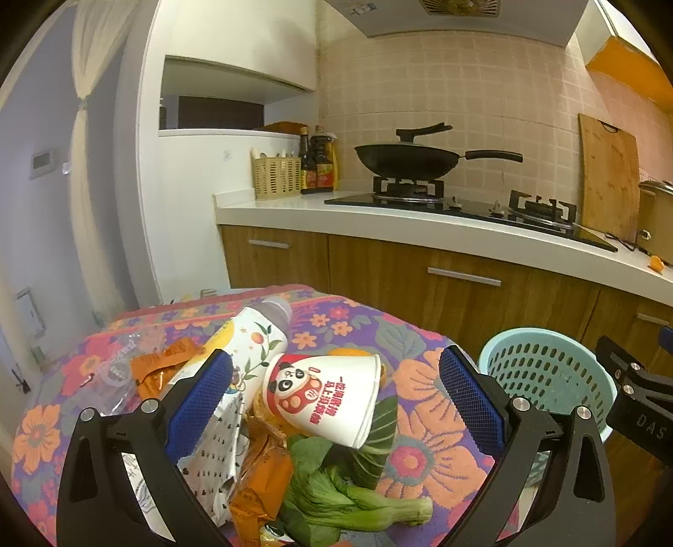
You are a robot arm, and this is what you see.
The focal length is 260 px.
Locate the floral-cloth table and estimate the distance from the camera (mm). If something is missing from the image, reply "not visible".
(421, 378), 233 mm
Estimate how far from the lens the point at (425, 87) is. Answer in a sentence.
Its depth is about 778 mm.
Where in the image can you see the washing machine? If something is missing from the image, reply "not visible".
not visible
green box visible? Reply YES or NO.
NO
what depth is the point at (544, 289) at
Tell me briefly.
Depth: 363 mm.
